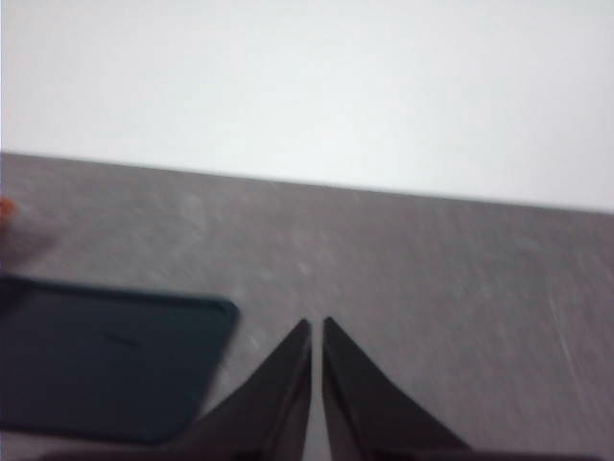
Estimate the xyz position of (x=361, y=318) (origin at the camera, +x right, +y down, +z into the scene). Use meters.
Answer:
(0.048, 0.091, 0.443)

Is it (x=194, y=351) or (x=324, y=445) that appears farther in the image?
(x=194, y=351)

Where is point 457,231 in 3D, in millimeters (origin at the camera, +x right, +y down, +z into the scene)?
(209, 4, 635)

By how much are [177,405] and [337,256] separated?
10.84 inches

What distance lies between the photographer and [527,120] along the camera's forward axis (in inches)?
26.74

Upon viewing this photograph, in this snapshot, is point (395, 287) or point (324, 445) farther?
point (395, 287)

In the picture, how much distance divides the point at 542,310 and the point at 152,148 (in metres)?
0.65

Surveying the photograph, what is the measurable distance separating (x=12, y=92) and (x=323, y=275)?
641 millimetres

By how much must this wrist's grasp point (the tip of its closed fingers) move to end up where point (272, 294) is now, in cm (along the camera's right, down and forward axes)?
(-4.6, 4.1, 34.3)

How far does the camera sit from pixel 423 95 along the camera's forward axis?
2.220 ft

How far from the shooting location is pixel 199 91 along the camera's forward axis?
0.71 m

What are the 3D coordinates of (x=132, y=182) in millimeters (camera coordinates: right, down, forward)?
(-295, -75, 704)

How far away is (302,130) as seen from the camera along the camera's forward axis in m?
0.72

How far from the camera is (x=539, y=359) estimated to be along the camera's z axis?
410 mm

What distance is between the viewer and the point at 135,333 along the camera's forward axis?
1.291 ft

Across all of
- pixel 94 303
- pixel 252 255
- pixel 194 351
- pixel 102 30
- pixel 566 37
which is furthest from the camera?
pixel 102 30

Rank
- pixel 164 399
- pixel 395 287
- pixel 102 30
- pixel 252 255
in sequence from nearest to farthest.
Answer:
pixel 164 399, pixel 395 287, pixel 252 255, pixel 102 30

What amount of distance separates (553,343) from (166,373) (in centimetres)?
36.6

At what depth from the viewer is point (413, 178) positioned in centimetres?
73.7

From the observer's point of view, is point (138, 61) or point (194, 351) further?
point (138, 61)

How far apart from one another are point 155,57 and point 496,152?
56.6 centimetres

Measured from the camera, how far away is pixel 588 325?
1.517 feet

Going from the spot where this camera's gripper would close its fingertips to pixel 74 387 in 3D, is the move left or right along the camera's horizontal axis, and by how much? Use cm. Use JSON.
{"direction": "left", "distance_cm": 18.6}

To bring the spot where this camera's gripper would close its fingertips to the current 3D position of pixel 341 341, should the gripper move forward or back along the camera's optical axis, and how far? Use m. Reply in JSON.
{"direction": "back", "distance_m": 0.018}

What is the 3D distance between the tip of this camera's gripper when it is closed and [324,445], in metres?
0.23

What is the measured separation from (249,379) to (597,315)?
51.3 centimetres

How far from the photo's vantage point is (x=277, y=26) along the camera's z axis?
25.68 inches
